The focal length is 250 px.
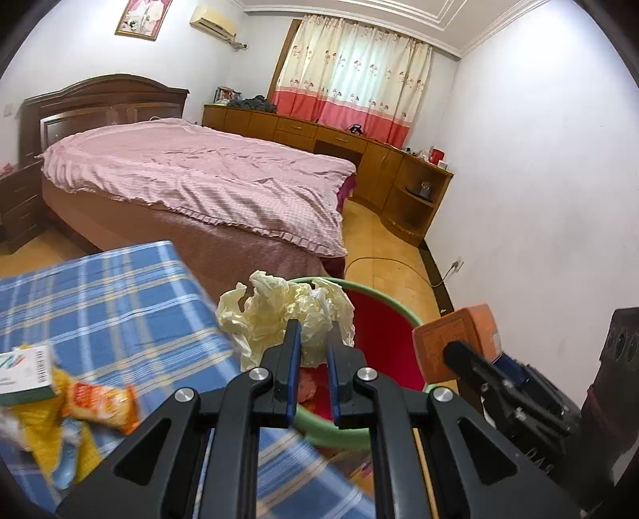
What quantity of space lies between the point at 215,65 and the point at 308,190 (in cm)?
314.7

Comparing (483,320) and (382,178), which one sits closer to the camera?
(483,320)

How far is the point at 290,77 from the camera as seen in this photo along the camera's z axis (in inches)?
98.54

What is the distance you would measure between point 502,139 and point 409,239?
52.62 inches

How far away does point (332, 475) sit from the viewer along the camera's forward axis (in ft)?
0.522

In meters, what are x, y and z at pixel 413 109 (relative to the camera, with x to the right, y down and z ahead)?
(1.226, -1.971, 2.491)

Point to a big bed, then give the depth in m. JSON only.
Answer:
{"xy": [192, 176], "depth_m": 0.820}

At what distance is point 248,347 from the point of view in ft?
0.387

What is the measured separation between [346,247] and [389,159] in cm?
133.8

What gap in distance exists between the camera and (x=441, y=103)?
235.9 cm

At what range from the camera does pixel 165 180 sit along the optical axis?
2.468ft

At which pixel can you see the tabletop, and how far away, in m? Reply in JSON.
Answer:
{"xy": [112, 304], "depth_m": 0.236}

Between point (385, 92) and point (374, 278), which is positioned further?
point (385, 92)

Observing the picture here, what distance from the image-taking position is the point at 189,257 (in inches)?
28.25

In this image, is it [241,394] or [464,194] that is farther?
[464,194]

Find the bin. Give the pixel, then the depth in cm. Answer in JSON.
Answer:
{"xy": [383, 296], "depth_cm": 37.4}

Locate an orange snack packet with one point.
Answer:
[102,405]

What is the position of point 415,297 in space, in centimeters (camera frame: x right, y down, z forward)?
(65.3, 21.7, 152.2)

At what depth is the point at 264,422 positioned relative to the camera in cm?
6.4

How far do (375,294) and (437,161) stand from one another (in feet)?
8.026

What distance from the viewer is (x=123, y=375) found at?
0.174m
